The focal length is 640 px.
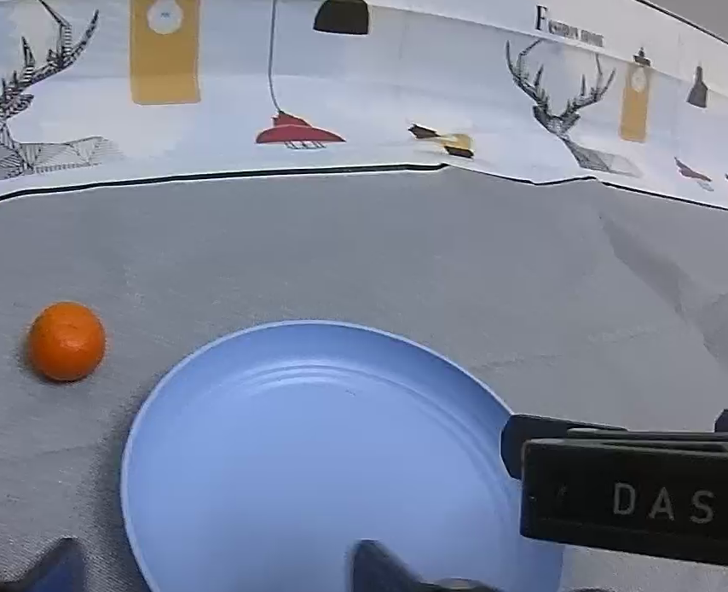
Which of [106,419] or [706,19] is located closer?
[106,419]

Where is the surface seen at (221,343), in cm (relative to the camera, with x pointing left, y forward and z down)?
(6.9, 30.3, 2.3)

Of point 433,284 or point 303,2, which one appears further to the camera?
point 303,2

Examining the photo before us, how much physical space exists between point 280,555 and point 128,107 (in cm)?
41.6

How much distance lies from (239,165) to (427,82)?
27.5 centimetres

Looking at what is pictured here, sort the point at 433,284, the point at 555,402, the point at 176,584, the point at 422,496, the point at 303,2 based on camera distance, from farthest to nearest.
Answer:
the point at 303,2, the point at 433,284, the point at 555,402, the point at 422,496, the point at 176,584

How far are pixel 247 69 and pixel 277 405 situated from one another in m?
0.376

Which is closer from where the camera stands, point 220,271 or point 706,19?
point 220,271

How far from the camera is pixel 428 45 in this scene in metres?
0.639

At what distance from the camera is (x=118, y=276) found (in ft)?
1.176

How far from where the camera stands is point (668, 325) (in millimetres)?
501

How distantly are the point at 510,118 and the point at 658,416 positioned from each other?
0.428m

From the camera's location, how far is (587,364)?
0.426 m

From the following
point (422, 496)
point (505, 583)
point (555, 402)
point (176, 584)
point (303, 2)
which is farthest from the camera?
point (303, 2)

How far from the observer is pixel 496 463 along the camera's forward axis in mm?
318

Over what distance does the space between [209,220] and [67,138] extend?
0.156 meters

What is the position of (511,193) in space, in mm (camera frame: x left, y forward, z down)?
(-138, 573, -96)

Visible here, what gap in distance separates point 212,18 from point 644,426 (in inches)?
18.90

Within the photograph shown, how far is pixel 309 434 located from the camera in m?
0.306

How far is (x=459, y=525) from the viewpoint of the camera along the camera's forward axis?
0.290 metres

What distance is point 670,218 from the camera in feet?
2.241

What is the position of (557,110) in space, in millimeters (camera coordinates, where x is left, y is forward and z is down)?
(-250, 757, -237)

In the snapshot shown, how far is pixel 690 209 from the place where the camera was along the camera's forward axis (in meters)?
0.742
